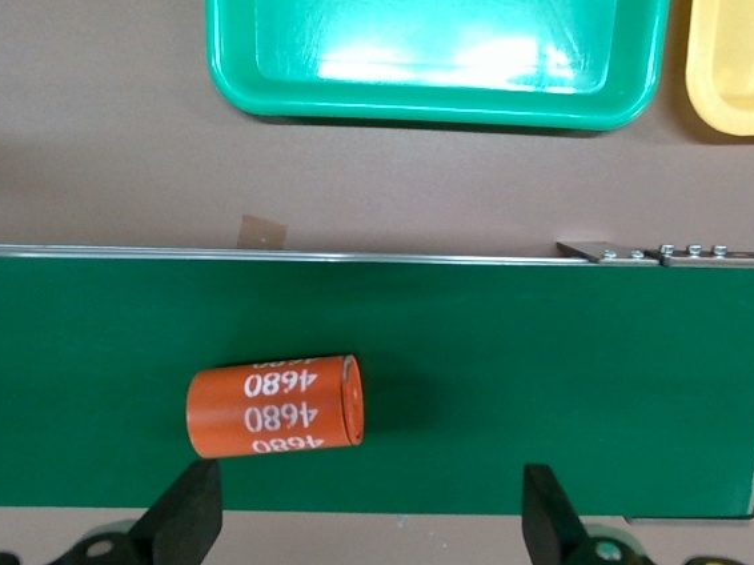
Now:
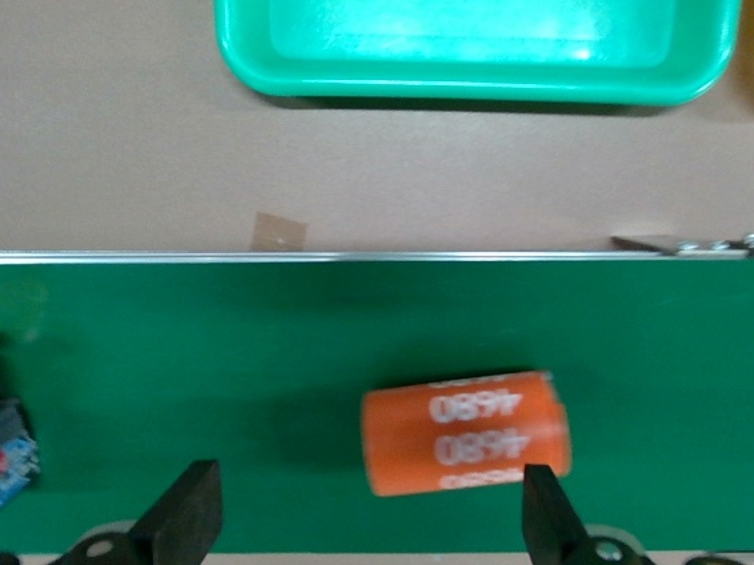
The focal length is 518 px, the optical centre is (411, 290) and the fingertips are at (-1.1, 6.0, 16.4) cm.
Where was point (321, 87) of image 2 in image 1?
[301, 108]
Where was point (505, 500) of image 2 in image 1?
[457, 471]
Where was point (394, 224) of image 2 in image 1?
[364, 227]
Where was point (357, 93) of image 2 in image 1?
[331, 115]
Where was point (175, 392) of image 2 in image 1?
[166, 371]
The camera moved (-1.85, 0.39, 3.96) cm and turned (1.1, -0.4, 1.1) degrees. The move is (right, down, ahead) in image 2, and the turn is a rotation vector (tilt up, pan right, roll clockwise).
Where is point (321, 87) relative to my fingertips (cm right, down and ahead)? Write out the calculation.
In image 1: (301, 108)
Lens distortion: small
Without the rotation = (301, 108) rotated by (-1.1, 0.4, -1.1) degrees = (302, 121)
Shift in y = 121 − 87 = 34 px
Pixels from centre = 121 − 290 = -169 px
Depth = (focal length × move down − pixels from centre × move ahead) ÷ shift = (518 × 0.39 − (-169) × 3.96) ÷ 34 = (202.02 − (-669.24)) ÷ 34 = 871.26 ÷ 34 = 25.6 cm
Right of the camera = (x − centre x) × depth ÷ focal length = (321 − 411) × 25.6 ÷ 518 = -4.4 cm
Down from the camera = (y − centre y) × depth ÷ focal length = (87 − 290) × 25.6 ÷ 518 = -10.0 cm
Offset = (right, down, depth) − fingertips = (-4.4, -10.0, 25.6) − (-1.1, 6.0, 16.4) = (-3.3, -16.0, 9.2) cm
Is that point where the fingertips would close? no
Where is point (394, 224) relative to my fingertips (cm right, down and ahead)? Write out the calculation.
In image 1: (364, 227)
Lens distortion: small
Without the rotation = (364, 227) rotated by (-1.1, 0.4, -1.1) degrees = (367, 238)
Shift in x = 367 − 394 = -27 px
Pixels from centre = 367 − 411 = -44 px
Depth = (focal length × move right − pixels from centre × move ahead) ÷ shift = (518 × (-1.85) − (-44) × 3.96) ÷ (-27) = (-958.3 − (-174.24)) ÷ (-27) = -784.06 ÷ (-27) = 29.0 cm
Right of the camera = (x − centre x) × depth ÷ focal length = (394 − 411) × 29.0 ÷ 518 = -1.0 cm
Down from the camera = (y − centre y) × depth ÷ focal length = (224 − 290) × 29.0 ÷ 518 = -3.7 cm
Offset = (right, down, depth) − fingertips = (-1.0, -3.7, 29.0) − (-1.1, 6.0, 16.4) = (0.1, -9.7, 12.6) cm
Is that point where the fingertips would close? no
